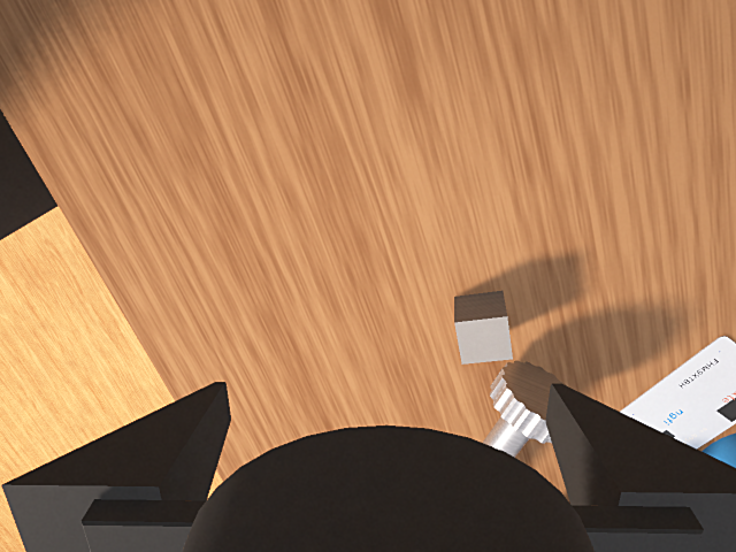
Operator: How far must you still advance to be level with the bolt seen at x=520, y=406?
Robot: 0.118 m forward.
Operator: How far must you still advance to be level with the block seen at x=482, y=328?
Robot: 0.132 m forward.
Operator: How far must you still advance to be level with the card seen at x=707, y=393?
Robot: 0.149 m forward.
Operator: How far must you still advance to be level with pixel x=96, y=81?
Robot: 0.170 m forward.
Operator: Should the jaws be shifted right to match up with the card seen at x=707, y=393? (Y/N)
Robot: Y
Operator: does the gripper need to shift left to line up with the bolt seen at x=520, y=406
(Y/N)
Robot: N
